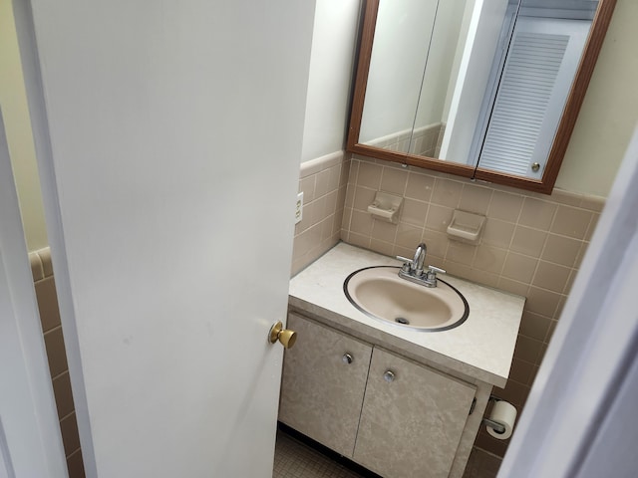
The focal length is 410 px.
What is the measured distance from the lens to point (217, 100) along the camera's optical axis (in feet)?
2.03

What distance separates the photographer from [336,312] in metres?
1.33

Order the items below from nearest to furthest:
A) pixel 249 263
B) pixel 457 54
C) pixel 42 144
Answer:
1. pixel 42 144
2. pixel 249 263
3. pixel 457 54

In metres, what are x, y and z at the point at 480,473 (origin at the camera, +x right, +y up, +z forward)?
(0.68, -0.98, 1.69)

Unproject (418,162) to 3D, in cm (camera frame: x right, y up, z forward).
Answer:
(37, 29, 153)

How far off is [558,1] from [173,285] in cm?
138

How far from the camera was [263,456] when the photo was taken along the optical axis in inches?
47.8

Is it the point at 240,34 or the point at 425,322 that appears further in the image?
the point at 425,322

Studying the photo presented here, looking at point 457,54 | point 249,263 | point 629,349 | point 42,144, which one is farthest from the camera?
point 457,54

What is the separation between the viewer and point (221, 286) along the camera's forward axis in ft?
2.51

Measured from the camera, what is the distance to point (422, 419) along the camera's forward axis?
52.2 inches

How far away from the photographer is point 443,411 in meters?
1.28

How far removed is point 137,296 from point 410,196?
1231 mm

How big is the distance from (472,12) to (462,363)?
1.15 m

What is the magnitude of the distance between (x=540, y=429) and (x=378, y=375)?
3.79 ft

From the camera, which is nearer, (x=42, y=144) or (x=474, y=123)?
(x=42, y=144)

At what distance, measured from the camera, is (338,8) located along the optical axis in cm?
130

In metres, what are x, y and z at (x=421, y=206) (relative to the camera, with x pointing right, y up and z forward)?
(0.40, 0.13, 1.60)

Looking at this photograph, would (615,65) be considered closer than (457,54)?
Yes

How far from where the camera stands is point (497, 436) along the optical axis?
4.17ft

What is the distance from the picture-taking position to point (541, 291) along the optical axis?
1.48 meters

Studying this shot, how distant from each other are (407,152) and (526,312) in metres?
0.75

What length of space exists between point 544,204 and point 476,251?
29 centimetres
